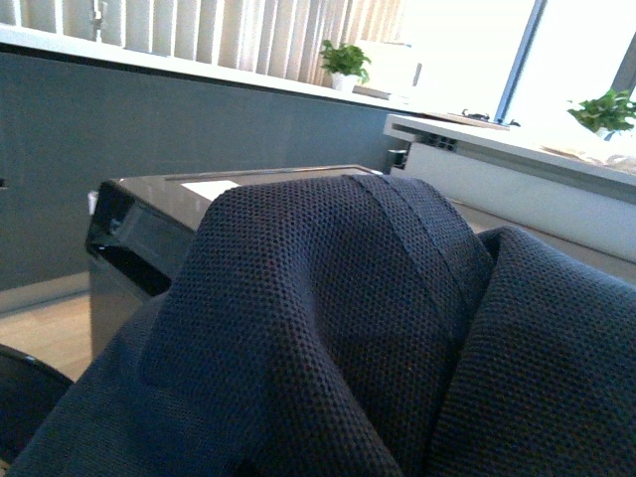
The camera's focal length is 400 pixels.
Q: What's the camera's distance to the spot at (93, 209)?
A: roughly 42.5 cm
Q: How far is the spot at (324, 184) from me, looking through this camera?
A: roughly 7.5 cm
Q: Which sits closer to the camera, the spot at (518, 306) or the spot at (114, 186), in this frame?
A: the spot at (518, 306)
Q: Checking: how far is the spot at (419, 165) from my camera right now?
A: roughly 78.3 cm
